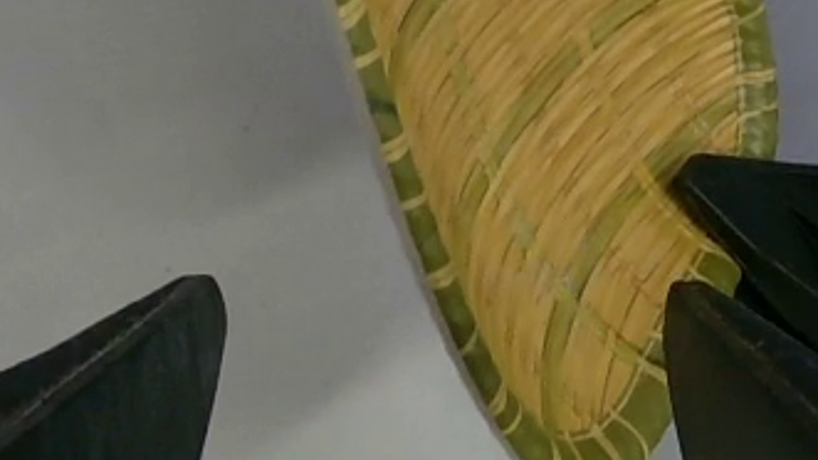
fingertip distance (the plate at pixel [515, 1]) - 9.6 centimetres.
